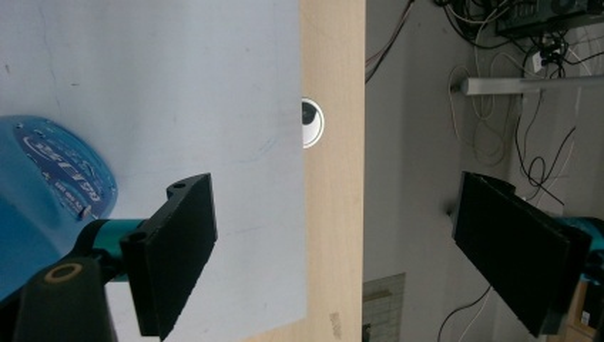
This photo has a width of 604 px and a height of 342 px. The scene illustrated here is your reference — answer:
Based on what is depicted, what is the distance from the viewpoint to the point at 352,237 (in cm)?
40.7

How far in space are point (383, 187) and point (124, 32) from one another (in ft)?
3.78

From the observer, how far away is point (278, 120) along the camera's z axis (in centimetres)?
31.2

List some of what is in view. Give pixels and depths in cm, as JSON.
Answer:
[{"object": "bottle", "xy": [44, 200], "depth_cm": 13.6}]

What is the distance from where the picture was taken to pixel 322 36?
0.34 metres

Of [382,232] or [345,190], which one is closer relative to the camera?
[345,190]

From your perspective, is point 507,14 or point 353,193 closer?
point 353,193

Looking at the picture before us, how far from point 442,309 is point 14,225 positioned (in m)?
1.81

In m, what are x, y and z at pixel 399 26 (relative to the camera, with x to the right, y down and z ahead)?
(0.375, -0.551, 1.177)

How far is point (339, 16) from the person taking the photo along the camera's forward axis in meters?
0.34

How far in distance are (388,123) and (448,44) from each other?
436mm

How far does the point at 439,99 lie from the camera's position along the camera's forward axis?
132.0cm

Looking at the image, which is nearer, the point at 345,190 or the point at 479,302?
the point at 345,190

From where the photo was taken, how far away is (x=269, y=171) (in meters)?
0.32

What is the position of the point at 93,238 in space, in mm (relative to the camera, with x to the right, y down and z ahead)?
(-48, 16, 71)

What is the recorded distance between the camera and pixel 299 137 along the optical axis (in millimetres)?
325

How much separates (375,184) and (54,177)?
1180 millimetres

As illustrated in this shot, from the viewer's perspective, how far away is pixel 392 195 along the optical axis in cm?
130.4
